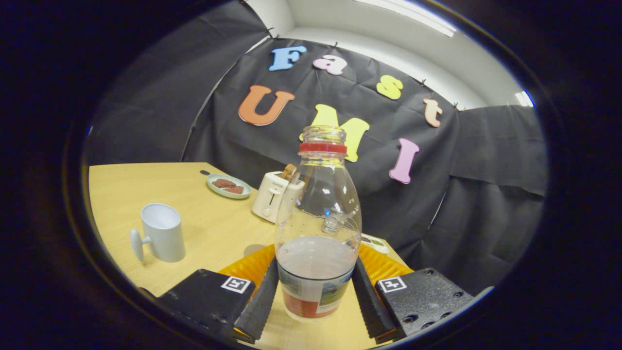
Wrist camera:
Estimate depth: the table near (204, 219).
Roughly 32.8 cm

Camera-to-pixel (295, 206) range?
Roughly 9.4 cm

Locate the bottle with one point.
(317, 229)

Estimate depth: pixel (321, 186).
Roughly 9.2 cm

